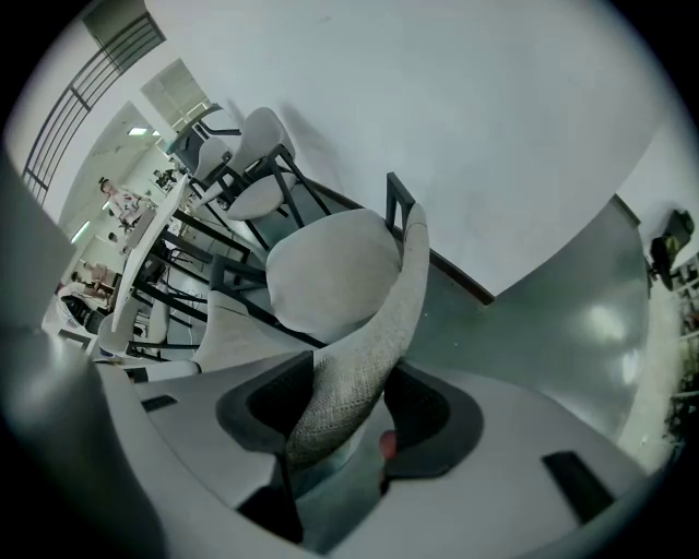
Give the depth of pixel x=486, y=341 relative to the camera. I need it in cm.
around 61.3 cm

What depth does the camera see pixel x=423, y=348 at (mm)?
around 686 mm

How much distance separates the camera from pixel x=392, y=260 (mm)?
around 418 mm

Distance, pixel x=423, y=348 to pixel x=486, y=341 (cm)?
around 31.0 cm

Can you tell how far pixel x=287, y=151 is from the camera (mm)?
around 638 mm

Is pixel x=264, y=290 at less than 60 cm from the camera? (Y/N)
N

